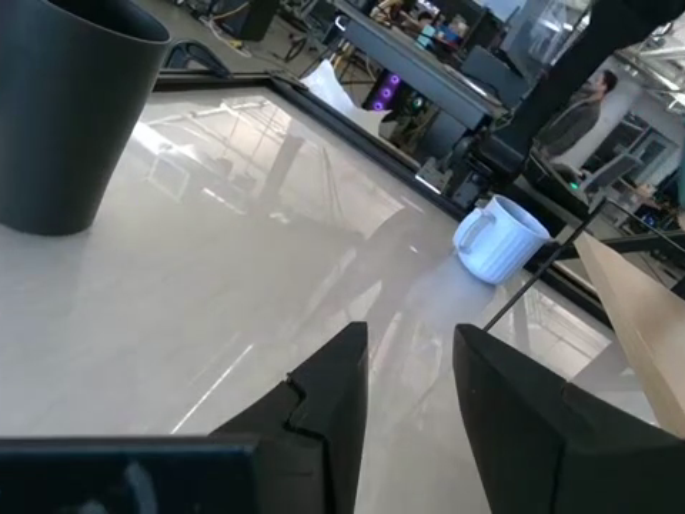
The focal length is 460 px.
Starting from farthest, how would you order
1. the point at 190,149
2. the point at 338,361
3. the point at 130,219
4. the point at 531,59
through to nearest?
1. the point at 531,59
2. the point at 190,149
3. the point at 130,219
4. the point at 338,361

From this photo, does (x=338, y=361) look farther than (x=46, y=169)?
No

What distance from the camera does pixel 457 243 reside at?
0.586 m

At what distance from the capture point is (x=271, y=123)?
635mm

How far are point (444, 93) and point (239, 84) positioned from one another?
517mm

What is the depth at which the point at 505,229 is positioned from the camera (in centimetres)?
53.5

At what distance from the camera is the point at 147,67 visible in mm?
247

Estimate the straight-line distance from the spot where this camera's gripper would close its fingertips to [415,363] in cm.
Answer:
28.1

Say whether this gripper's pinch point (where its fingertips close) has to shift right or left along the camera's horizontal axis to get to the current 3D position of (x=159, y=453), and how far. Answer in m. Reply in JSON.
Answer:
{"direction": "left", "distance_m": 0.031}

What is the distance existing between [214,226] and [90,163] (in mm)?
127

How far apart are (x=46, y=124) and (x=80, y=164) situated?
0.093 ft

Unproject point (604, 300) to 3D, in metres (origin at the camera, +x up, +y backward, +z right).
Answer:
(-0.028, -0.287, 0.169)

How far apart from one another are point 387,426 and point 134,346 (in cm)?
16.6

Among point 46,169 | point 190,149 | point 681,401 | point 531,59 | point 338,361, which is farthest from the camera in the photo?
point 531,59

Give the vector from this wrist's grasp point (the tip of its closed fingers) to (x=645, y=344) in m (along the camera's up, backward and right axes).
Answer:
(-0.027, -0.127, 0.145)

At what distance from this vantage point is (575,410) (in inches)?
2.45

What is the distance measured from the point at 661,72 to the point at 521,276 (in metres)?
4.096

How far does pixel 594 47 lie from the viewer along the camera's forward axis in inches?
20.77

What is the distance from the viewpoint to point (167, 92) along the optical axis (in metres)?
0.540

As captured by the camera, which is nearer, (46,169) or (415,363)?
(46,169)

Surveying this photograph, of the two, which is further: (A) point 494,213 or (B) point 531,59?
(B) point 531,59

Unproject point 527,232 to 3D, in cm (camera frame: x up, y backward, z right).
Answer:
(2.9, -52.8, 21.6)

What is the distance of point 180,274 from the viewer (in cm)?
32.5

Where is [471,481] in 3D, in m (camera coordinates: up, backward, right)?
(-0.153, -0.306, 0.088)

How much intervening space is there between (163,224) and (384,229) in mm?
272

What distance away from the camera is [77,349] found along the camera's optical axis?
245 millimetres

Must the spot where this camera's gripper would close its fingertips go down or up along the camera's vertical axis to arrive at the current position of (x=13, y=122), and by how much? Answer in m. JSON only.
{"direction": "up", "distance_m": 0.088}
